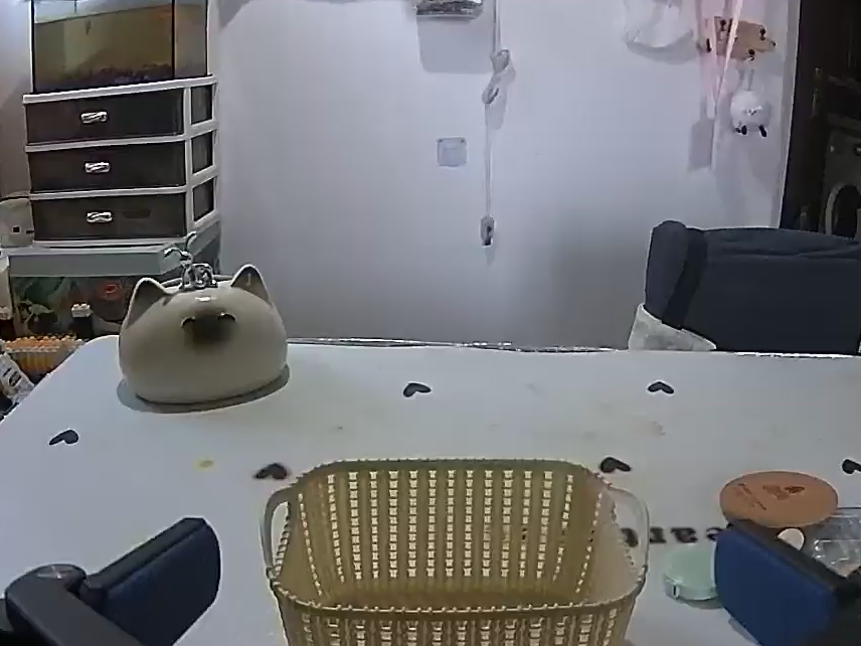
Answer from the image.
Q1. Judging by the image, how wide do you think the cat-shaped ceramic pot at (200, 347) is? (Unit: millimeters) Spell it out.
A1. One hundred thirteen millimetres.

Q2. For this image, determine the depth of the cat-shaped ceramic pot at (200, 347). (Unit: millimeters) Spell it out.
A2. Six hundred eighty-nine millimetres.

Q3. how far is the coaster at (779, 496) from the cat-shaped ceramic pot at (200, 347) in real life
(Unit: millimeters) Spell it out.
A3. Five hundred thirty-five millimetres.

Q4. Estimate depth: the yellow lattice basket at (455, 582). (Unit: millimeters) Spell it out.
A4. Four hundred seventy-eight millimetres.

